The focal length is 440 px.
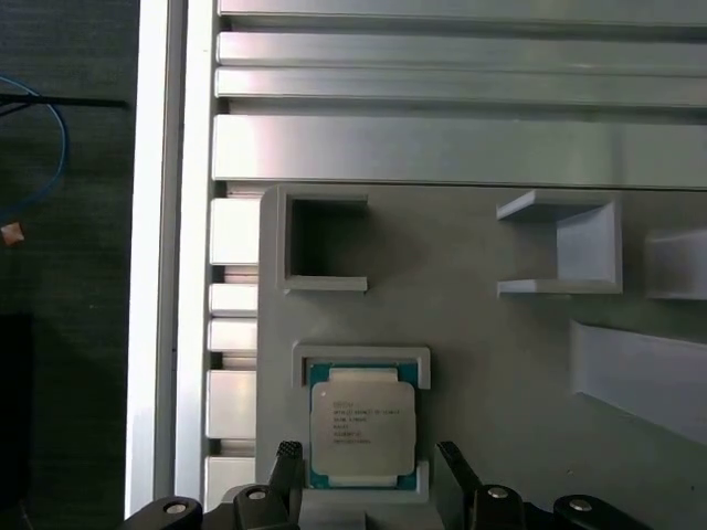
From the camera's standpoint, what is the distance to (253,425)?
7.86 inches

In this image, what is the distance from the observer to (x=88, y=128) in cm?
105.5

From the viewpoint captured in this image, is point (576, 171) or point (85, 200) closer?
point (576, 171)

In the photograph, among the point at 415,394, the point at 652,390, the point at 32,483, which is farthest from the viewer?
the point at 32,483

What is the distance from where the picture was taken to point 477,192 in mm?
199

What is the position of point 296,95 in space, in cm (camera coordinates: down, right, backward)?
(-8.3, -2.7, -20.6)

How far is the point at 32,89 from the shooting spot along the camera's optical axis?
3.471ft

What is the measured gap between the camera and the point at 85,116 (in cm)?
105.6

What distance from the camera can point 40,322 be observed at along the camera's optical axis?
1033mm

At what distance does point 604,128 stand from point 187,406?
0.235 metres

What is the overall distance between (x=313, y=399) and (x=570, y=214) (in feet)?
0.432

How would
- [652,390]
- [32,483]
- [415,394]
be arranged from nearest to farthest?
[652,390] → [415,394] → [32,483]

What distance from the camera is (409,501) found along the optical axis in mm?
181

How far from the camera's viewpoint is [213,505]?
19.8 cm

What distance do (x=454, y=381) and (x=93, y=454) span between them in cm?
113.1

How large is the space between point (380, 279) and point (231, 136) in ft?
0.318

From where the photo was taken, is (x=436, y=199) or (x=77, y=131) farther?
(x=77, y=131)

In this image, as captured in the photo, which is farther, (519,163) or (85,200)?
(85,200)

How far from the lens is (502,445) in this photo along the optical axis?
0.195m

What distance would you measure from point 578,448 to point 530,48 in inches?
7.40

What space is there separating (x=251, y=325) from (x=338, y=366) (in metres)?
0.047

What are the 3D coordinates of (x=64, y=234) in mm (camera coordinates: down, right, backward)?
(-87, -699, -1045)

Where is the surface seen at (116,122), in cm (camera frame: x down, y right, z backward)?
(-36.2, -57.9, -105.5)
